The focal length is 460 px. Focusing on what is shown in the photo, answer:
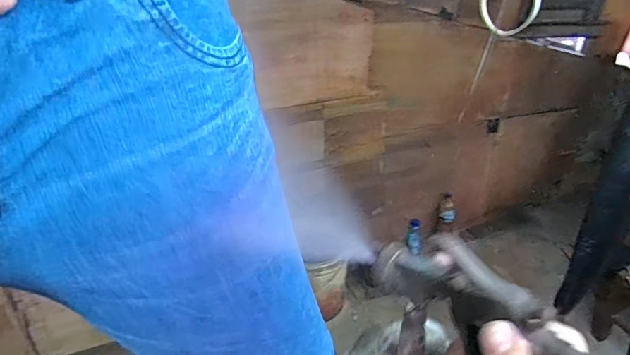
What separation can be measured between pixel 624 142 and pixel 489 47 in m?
1.167

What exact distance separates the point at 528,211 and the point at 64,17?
2.483 m

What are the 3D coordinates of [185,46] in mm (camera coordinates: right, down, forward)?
(-85, -88, 317)

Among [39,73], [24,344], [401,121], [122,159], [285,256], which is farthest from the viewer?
[401,121]

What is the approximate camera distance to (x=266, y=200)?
431 mm

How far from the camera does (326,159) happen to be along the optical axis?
6.442 ft

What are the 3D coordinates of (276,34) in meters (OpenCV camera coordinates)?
(-0.133, -0.523, 1.705)

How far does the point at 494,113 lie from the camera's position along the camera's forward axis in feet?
7.440

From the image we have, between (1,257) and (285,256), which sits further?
(285,256)

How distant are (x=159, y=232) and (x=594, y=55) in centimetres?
272.6

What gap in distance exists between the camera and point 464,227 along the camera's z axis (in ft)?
8.597

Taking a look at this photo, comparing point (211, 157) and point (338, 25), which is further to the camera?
point (338, 25)

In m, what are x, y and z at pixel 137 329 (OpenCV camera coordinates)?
(-0.153, 0.133, 0.418)

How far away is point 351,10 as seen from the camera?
166.9 centimetres

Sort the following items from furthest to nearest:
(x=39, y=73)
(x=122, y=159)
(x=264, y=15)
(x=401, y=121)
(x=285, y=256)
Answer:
(x=401, y=121) > (x=264, y=15) > (x=285, y=256) > (x=122, y=159) > (x=39, y=73)

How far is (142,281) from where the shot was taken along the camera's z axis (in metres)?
0.378

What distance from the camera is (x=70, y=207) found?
326 mm

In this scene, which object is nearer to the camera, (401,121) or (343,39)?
(343,39)

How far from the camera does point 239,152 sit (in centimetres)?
38.3

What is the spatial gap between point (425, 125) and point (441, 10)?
23.28 inches

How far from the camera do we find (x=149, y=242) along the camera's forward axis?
0.360m

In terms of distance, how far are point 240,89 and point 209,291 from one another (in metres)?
0.178

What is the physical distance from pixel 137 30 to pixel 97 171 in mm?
96
